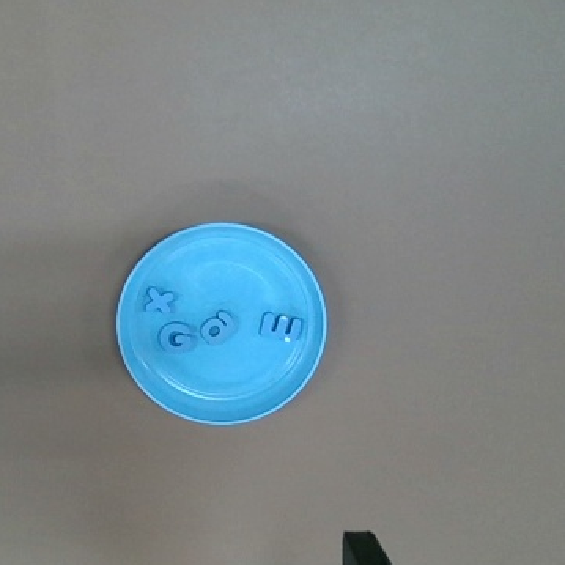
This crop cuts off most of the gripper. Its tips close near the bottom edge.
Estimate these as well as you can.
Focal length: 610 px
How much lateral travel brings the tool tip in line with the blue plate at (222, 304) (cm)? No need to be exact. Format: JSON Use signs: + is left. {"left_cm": -3}
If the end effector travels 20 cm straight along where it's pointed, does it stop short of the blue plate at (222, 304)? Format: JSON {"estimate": true}
